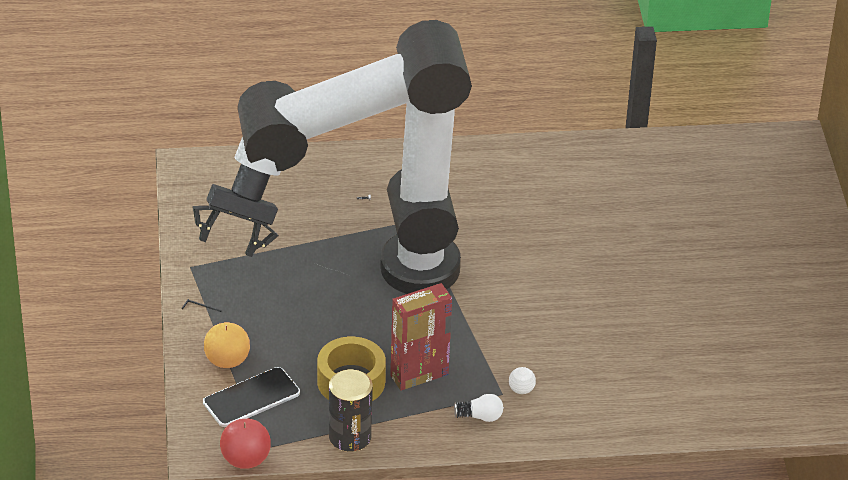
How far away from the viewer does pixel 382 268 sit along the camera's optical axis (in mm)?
4422

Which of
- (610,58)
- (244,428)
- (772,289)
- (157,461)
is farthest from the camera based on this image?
(610,58)

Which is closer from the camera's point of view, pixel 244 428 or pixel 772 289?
pixel 244 428

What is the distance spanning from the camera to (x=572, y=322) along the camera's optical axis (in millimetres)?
4371

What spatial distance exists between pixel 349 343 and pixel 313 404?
0.115m

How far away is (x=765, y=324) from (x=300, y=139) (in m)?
0.820

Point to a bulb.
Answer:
[480, 408]

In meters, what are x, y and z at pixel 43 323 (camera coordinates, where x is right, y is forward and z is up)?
(-0.768, 5.404, -0.168)

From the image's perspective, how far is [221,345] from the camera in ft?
13.862

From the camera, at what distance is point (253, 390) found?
4224 mm

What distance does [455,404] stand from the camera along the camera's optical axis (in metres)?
4.180

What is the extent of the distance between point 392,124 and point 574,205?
53.70 inches

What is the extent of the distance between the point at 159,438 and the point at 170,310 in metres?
0.863

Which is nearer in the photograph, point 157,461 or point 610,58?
point 157,461

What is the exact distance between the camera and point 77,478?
509.8 cm

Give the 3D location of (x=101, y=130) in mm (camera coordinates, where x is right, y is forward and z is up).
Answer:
(-704, 5851, 239)

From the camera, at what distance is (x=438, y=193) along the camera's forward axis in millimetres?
4296

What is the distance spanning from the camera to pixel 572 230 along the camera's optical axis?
453.5cm
